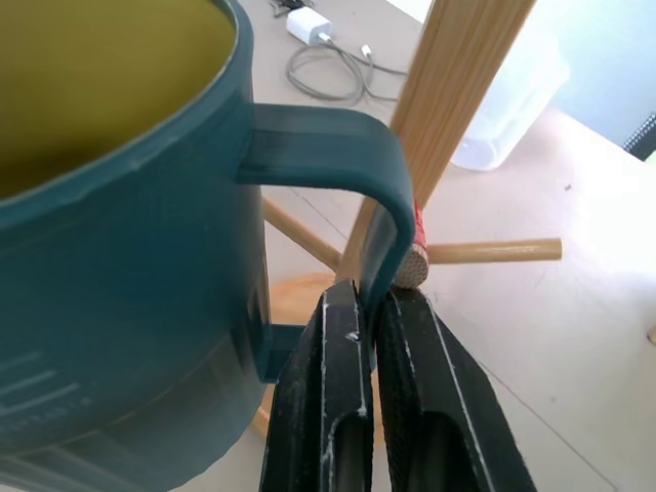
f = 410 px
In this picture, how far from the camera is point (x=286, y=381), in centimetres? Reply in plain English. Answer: From the viewpoint of this photo, point (x=286, y=381) is 6.6 cm away.
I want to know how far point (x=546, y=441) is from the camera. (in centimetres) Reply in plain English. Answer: The depth of point (x=546, y=441) is 26.5 cm.
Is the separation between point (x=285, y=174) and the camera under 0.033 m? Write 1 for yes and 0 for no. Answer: 0
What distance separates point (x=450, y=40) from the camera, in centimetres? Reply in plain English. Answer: In this image, the depth of point (x=450, y=40) is roughly 11.0 cm.
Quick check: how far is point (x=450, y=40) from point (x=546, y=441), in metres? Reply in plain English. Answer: distance from point (x=450, y=40) to point (x=546, y=441) is roughly 0.268 m
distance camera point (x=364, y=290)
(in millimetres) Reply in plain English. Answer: The distance between the lens and point (x=364, y=290) is 84 mm.
